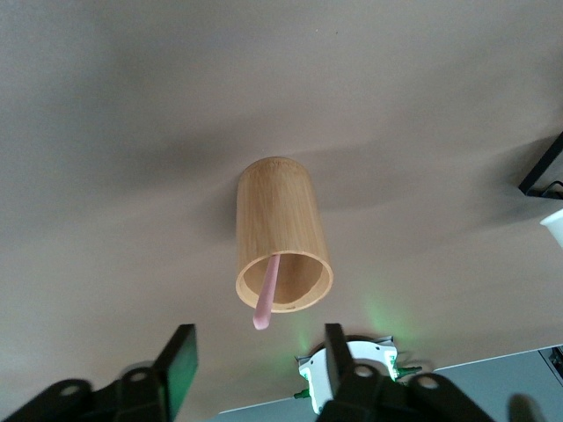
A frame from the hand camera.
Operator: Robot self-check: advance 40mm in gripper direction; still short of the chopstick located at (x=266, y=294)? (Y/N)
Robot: N.
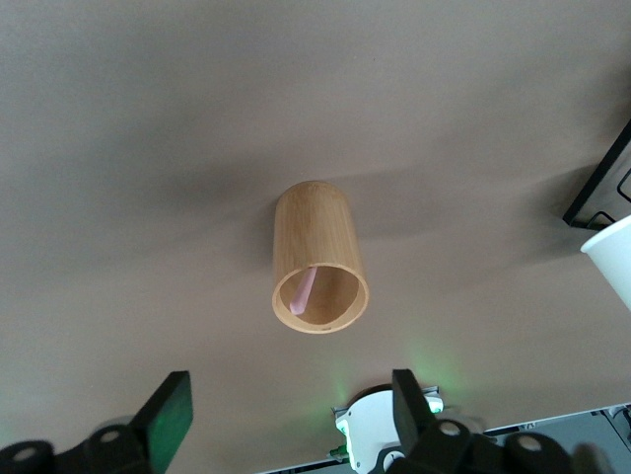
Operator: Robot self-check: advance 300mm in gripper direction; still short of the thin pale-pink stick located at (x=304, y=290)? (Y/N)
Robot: N.
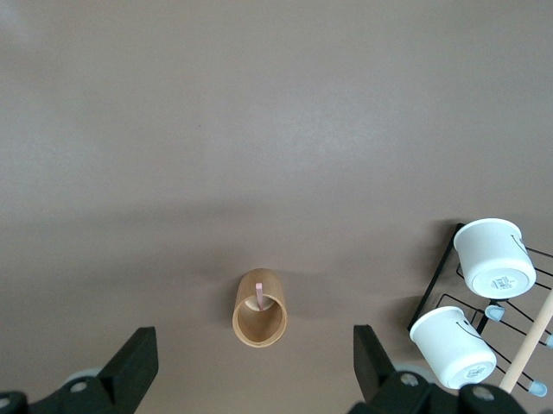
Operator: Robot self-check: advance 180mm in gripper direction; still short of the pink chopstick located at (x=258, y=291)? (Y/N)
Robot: Y.
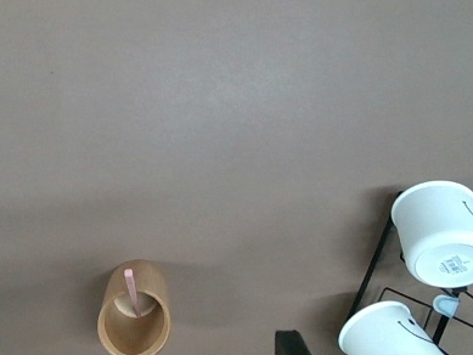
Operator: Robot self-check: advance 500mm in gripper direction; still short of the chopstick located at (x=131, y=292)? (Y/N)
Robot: N.
